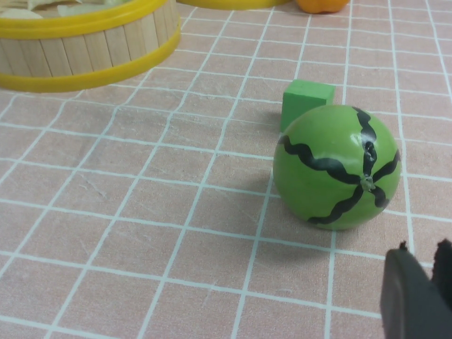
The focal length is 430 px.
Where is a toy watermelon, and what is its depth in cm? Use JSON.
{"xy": [337, 164], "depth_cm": 22.8}
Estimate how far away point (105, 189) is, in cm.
31.2
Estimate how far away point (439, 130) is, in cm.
35.2
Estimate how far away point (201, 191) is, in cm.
30.8
